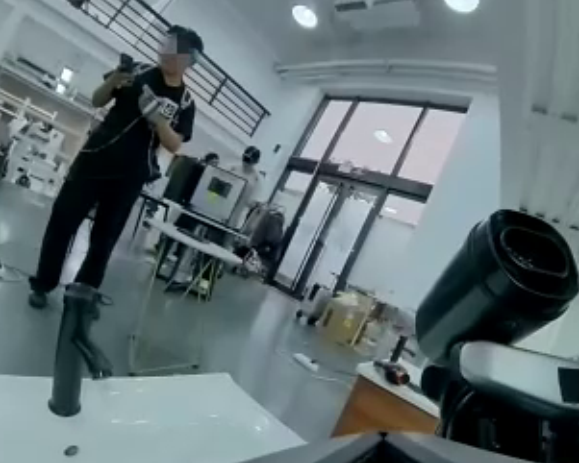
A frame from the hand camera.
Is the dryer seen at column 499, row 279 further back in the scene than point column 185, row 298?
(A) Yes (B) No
B
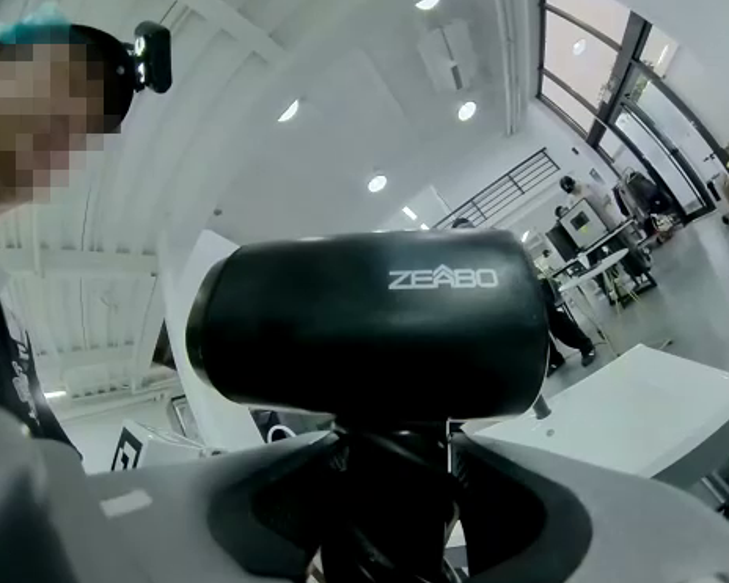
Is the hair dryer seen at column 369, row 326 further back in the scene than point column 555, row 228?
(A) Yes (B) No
B
